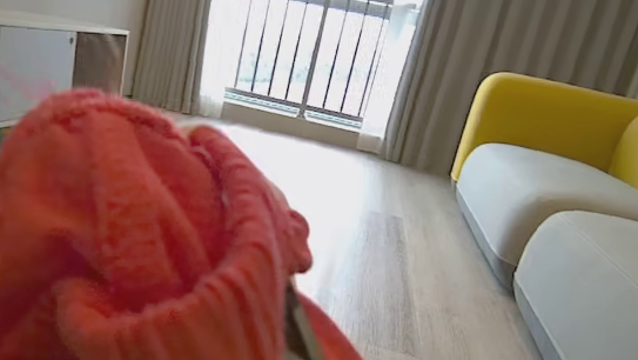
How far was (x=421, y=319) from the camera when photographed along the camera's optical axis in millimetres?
1531

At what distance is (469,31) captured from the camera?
11.075 ft

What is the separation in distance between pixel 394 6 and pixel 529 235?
2099 mm

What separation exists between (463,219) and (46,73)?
177.2 centimetres

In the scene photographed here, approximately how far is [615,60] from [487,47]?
0.643m

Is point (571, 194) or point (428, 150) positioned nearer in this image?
point (571, 194)

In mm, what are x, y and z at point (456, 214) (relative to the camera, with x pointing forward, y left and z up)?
(2629, -583, -152)

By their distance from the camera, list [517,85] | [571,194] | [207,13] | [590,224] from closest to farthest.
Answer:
[590,224], [571,194], [517,85], [207,13]

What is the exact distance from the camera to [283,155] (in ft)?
9.959

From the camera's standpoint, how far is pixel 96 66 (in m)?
2.293

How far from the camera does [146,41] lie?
3445 mm

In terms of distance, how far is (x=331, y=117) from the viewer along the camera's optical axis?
12.168 ft

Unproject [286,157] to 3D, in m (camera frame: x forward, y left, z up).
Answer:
(2.992, 0.175, 0.116)

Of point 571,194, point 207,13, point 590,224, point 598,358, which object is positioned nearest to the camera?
point 598,358

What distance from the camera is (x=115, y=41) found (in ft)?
7.897

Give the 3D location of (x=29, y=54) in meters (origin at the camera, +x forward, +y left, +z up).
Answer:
(1.833, 0.967, 0.421)

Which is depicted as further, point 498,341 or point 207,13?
point 207,13

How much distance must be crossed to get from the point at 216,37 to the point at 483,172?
6.252 ft

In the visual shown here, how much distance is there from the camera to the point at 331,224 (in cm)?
210.4

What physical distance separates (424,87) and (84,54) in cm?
198.2

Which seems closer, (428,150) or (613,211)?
(613,211)

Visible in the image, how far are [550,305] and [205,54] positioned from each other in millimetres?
2574

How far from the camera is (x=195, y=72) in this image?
3449mm
